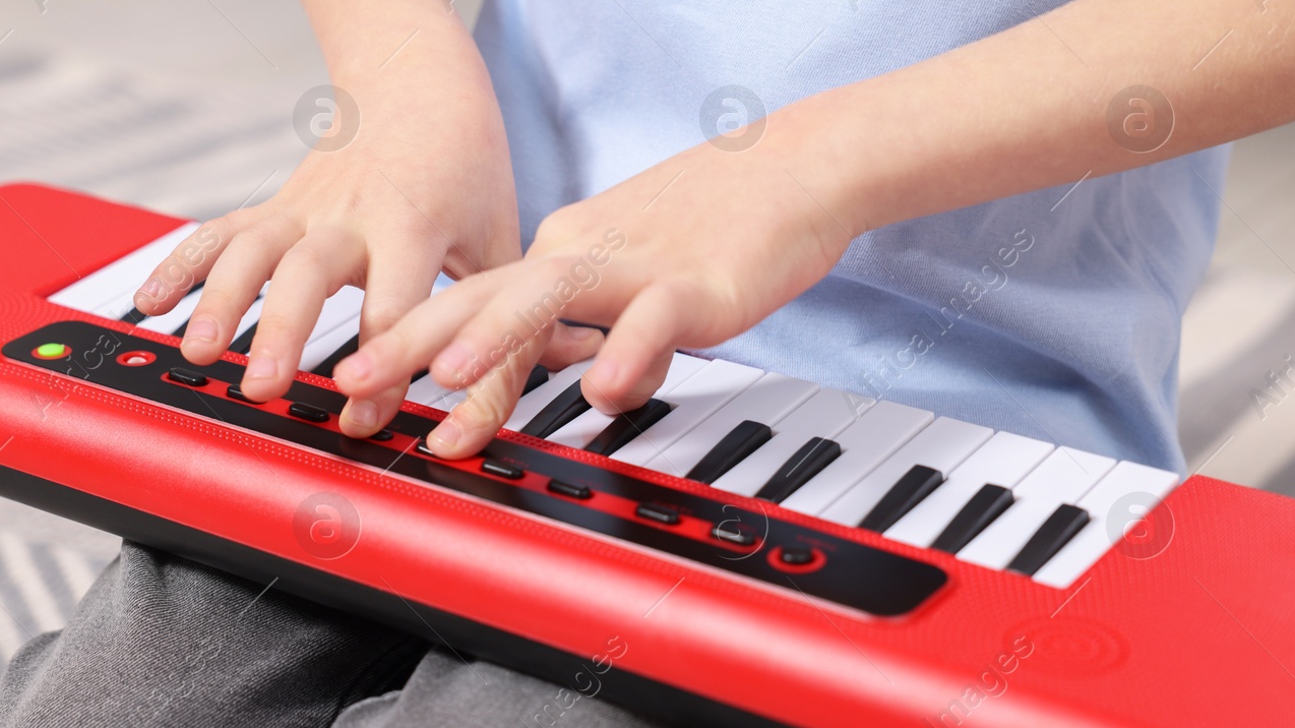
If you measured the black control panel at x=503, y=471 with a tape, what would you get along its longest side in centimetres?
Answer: 30.2 cm
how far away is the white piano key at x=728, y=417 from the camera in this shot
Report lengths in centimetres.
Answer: 76.0 cm
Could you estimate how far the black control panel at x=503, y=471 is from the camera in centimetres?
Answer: 71.9 cm
